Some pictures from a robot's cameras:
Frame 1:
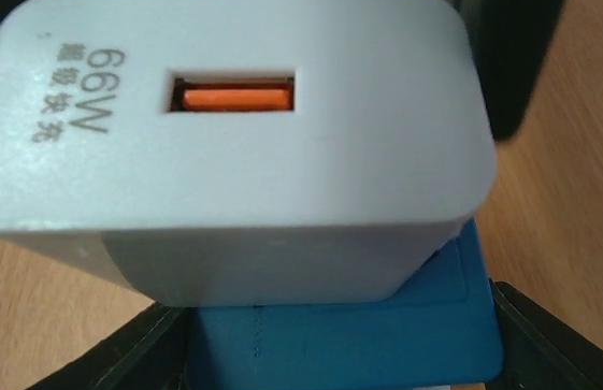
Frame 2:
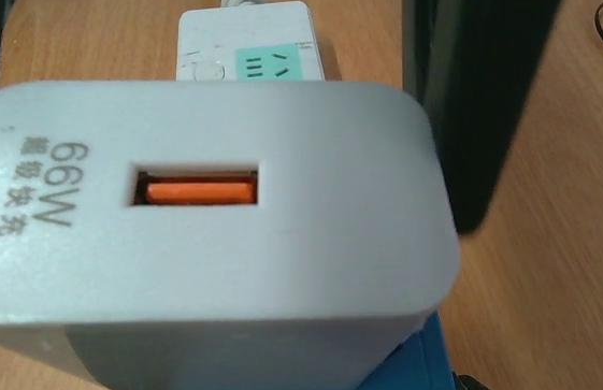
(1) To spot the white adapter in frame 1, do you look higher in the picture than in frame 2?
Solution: yes
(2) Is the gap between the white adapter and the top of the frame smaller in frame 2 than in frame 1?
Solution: no
